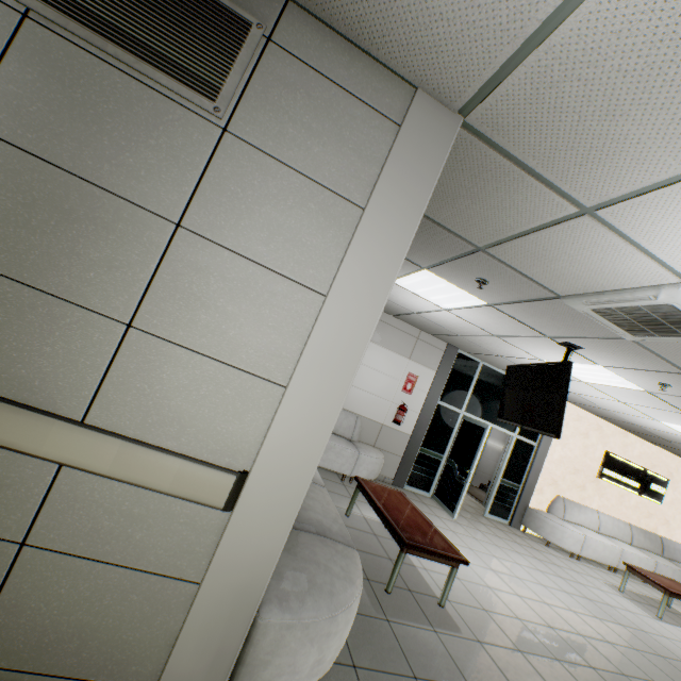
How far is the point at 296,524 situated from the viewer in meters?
2.56

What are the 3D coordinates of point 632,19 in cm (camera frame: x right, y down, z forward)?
(100, -110, 117)

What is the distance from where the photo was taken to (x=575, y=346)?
14.5 feet

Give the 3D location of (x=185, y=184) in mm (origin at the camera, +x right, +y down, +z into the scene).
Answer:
(-686, -691, 1510)

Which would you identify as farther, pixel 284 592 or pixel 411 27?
pixel 284 592

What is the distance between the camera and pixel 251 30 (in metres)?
1.54

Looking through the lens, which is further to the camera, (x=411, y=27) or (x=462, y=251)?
(x=462, y=251)

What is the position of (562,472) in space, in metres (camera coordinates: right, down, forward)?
(5.51, 3.29, 8.46)

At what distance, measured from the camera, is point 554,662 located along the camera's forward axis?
3344 mm

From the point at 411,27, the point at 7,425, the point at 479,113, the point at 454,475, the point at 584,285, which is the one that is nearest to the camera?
the point at 7,425

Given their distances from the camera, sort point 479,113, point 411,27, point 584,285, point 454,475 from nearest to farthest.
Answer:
point 411,27 → point 479,113 → point 584,285 → point 454,475

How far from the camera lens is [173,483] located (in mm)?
1479

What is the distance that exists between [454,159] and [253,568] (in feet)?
8.30

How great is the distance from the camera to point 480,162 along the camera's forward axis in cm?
207

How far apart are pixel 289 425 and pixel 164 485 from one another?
0.59m

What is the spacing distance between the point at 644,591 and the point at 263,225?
10866mm

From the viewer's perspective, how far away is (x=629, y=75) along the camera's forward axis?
1.32 metres

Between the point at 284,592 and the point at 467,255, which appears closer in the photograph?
the point at 284,592

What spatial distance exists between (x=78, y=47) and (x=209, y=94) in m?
0.52

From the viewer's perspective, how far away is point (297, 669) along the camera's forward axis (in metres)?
1.71

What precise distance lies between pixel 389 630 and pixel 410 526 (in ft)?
3.53

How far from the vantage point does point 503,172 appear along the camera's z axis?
6.79 ft

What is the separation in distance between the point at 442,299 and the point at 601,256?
2.41 m
